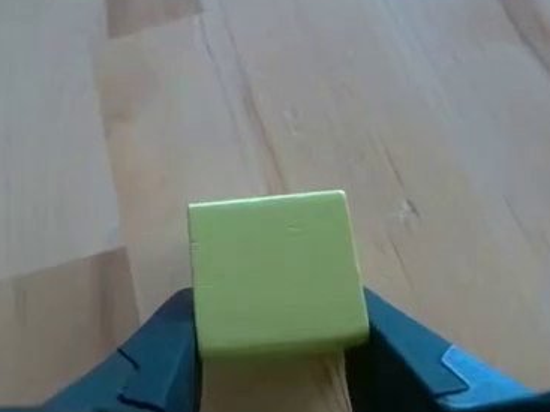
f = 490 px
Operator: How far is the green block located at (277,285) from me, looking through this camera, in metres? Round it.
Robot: 0.09 metres.
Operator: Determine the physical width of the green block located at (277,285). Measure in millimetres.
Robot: 29 millimetres.
